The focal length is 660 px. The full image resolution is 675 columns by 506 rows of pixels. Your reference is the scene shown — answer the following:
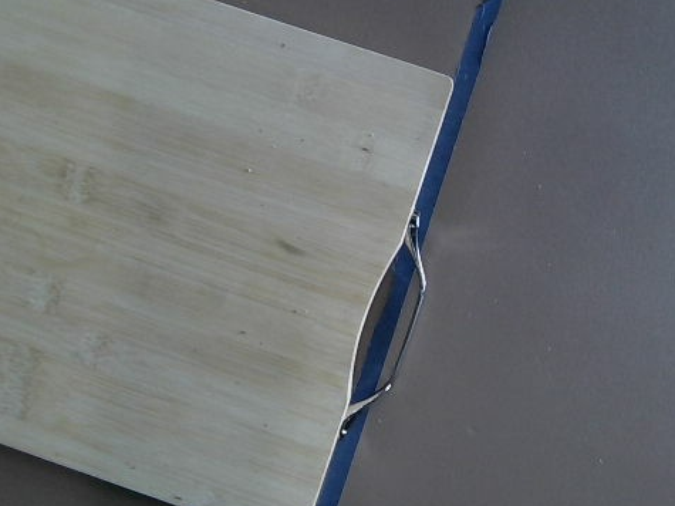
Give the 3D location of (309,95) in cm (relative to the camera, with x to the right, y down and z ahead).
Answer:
(-1.3, -7.4, 31.1)

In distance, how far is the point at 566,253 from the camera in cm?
31.6

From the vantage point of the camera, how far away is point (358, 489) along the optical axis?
0.335 m

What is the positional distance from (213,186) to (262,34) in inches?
2.97

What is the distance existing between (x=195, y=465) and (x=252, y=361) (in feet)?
0.201

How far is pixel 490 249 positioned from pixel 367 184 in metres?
0.069

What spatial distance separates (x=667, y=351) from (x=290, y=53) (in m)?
0.232

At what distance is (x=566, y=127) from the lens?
311mm

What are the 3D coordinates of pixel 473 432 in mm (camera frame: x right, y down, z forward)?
(68, 90, 327)

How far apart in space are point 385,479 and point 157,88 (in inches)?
8.80

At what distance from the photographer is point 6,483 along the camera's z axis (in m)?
0.352

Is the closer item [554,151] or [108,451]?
[554,151]

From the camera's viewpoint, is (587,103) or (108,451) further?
(108,451)

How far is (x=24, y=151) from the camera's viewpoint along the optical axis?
32.5 centimetres

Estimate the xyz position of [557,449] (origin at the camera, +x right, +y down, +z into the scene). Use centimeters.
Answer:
(11.0, 9.8, 32.4)

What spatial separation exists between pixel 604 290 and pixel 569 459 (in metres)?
0.086

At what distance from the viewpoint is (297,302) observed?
318 millimetres

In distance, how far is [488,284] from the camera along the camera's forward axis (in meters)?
0.321

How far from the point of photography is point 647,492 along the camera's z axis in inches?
12.65

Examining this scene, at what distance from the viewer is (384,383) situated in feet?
1.081
